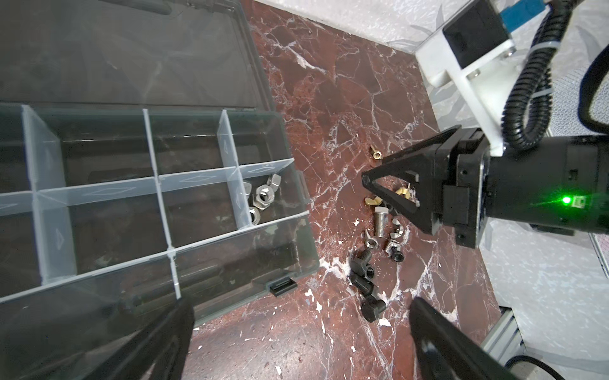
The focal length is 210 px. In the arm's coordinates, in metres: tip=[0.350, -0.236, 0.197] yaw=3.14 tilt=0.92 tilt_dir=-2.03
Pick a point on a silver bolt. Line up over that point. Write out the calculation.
Silver bolt: pixel (381, 211)
Spot straight below the gripper: (220, 284)
Error right in the image ≈ 0.257 m
Error up in the image ≈ 0.103 m
Image right, in the arm's axes = (cos(yaw), sin(yaw)) = (cos(3.14), sin(3.14)) = (-1.000, 0.002)
Image up, in the arm's axes = (-sin(yaw), cos(yaw)) = (-0.002, -1.000)
Move = error right × image right + error up × image up = 0.257 × (-1.000, 0.002) + 0.103 × (-0.002, -1.000) = (-0.257, -0.102) m
New position = tip + move = (0.350, -0.236) + (-0.257, -0.102) = (0.093, -0.338) m
Distance to move = √((-0.257)² + (-0.102)²) = 0.277 m
Lined up already (within 0.02 m)? 0.277 ≥ 0.02, so no
